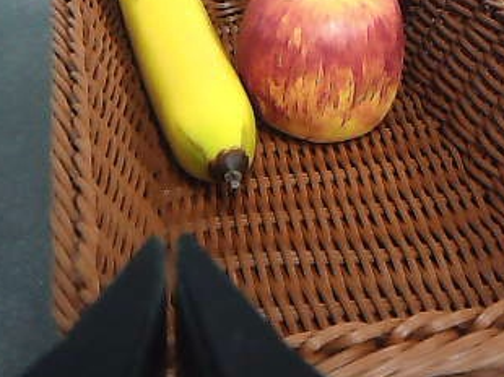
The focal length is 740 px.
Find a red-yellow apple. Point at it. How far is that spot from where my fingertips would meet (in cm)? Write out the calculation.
Where the fingertips would meet: pixel (177, 258), depth: about 12.3 cm
Red-yellow apple: pixel (319, 47), depth: about 28.7 cm
Ahead = object depth - fingertip depth = 28.7 - 12.3 = 16.4 cm
Right of the fingertips: about 5.7 cm
Down from the fingertips: about -4.2 cm
Straight-line distance = sqrt(ahead^2 + right^2 + down^2) = sqrt(16.4^2 + 5.7^2 + (-4.2)^2) = 17.9 cm
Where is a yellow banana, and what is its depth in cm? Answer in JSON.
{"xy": [197, 95], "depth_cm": 28.5}
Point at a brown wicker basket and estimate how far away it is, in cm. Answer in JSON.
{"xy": [486, 241], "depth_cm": 27.2}
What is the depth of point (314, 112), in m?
0.301
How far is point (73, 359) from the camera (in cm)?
8.3
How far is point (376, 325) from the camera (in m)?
0.180
